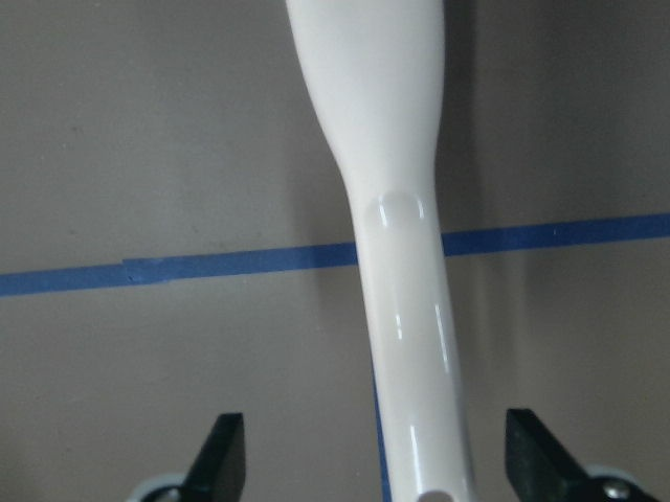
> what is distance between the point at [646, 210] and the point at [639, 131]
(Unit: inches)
About 1.2 in
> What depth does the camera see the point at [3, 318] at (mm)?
About 205 mm
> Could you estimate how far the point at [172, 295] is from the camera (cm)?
About 20.0 cm
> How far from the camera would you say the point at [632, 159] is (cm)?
About 17.9 cm
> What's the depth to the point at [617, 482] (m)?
About 0.103 m
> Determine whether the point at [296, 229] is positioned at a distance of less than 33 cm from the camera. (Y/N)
Y
